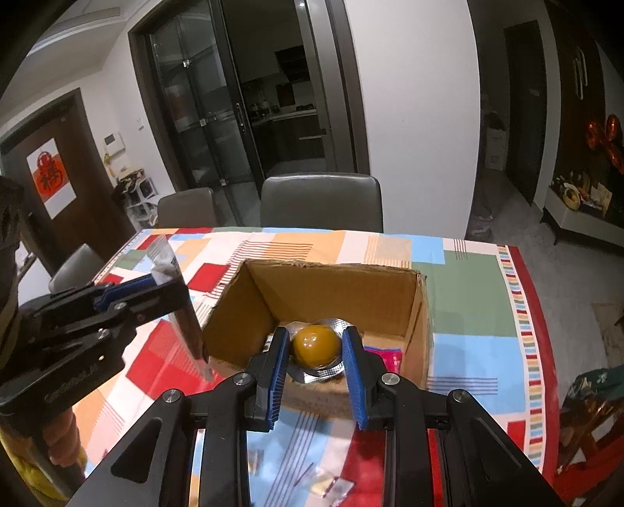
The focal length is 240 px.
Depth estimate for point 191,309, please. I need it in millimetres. About 147 mm.
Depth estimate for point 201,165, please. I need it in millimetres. About 1613 mm.
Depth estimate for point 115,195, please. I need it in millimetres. About 1519 mm.
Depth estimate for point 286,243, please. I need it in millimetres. About 592 mm.
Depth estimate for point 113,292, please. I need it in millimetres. About 111 mm.
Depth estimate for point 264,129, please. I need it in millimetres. About 2899 mm.
